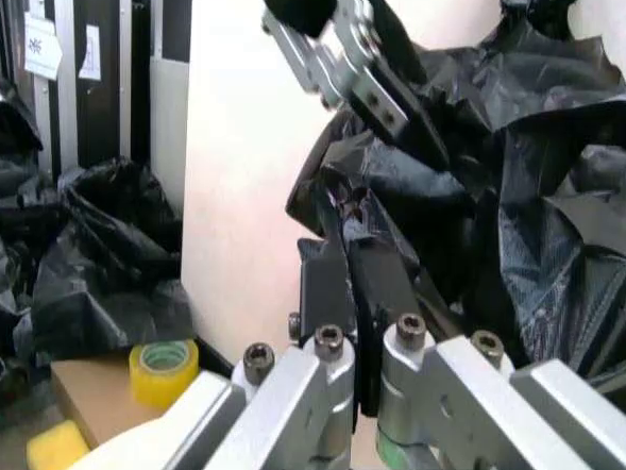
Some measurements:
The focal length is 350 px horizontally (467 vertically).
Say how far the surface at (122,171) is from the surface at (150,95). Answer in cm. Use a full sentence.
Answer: The distance of the surface at (122,171) from the surface at (150,95) is about 25.3 centimeters.
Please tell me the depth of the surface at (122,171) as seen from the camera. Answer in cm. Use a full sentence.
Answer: The depth of the surface at (122,171) is 93.5 centimeters.
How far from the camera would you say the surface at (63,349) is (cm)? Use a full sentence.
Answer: The surface at (63,349) has a depth from the camera of 63.9 centimeters.
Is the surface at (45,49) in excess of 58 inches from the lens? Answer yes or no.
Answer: no
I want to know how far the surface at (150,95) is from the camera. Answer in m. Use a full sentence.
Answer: Seen from the camera, the surface at (150,95) lies at a depth of 1.086 meters.
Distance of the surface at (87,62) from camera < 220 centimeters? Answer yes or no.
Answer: yes
